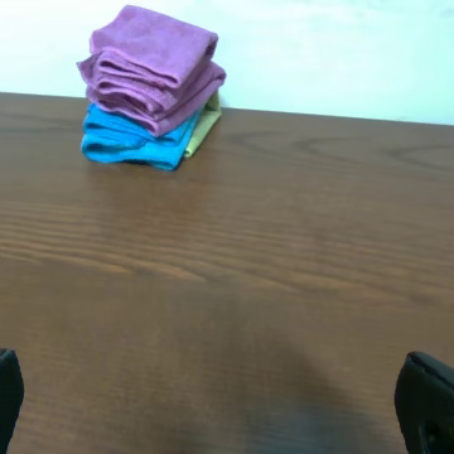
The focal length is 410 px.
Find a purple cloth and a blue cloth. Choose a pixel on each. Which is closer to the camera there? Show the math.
Purple cloth: at (150, 73), depth ≈ 40.3 cm
Blue cloth: at (117, 140), depth ≈ 45.1 cm
Compare the depths: 40.3 < 45.1
Closer: purple cloth
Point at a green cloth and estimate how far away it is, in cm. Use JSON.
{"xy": [204, 130], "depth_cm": 52.4}
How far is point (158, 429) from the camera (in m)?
0.237
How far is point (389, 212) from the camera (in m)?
0.409
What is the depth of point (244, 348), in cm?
28.2
